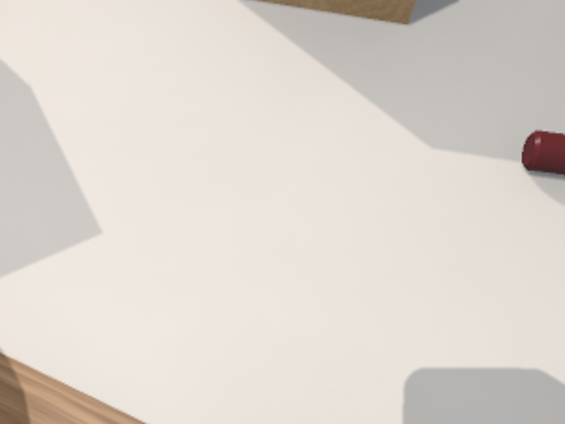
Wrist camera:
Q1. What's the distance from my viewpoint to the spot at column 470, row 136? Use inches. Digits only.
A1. 6.8

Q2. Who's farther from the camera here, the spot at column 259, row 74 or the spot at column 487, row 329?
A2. spot at column 259, row 74

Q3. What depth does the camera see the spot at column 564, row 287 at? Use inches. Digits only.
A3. 6.1

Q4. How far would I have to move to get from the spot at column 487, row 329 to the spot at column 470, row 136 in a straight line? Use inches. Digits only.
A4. 2.1

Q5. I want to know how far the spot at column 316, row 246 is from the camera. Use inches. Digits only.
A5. 6.1

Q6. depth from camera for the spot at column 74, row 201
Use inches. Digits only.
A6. 6.2

